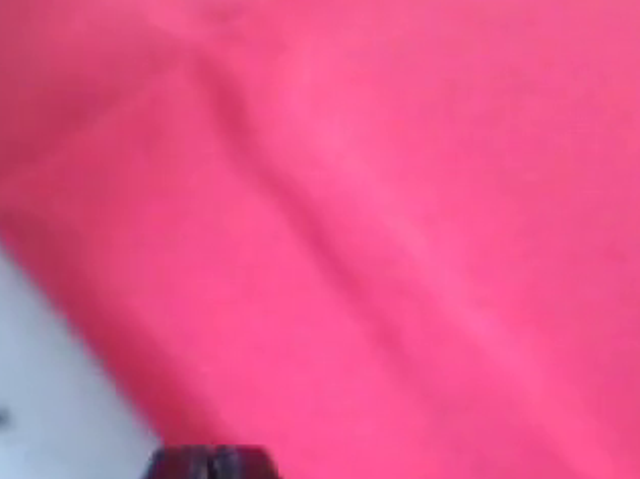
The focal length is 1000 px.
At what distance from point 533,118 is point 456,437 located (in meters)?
0.086

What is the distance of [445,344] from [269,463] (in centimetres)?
15.0

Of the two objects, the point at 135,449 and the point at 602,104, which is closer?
the point at 135,449

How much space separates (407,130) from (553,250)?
0.048 meters

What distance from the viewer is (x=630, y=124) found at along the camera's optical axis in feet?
0.905

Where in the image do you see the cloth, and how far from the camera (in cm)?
[478,179], 26.6 cm

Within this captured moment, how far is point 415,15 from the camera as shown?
27.5 centimetres

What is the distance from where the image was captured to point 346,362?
25.0cm

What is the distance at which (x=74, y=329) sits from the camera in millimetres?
243

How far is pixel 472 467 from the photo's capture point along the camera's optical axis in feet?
0.817

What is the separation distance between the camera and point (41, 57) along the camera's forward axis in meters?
0.253

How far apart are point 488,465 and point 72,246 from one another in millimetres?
116

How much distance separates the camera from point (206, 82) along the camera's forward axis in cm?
26.2

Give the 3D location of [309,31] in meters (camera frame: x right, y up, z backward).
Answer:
(-0.003, 0.056, -0.269)

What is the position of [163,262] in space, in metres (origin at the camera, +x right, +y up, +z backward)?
(-0.039, -0.006, -0.249)

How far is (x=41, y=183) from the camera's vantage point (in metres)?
0.250
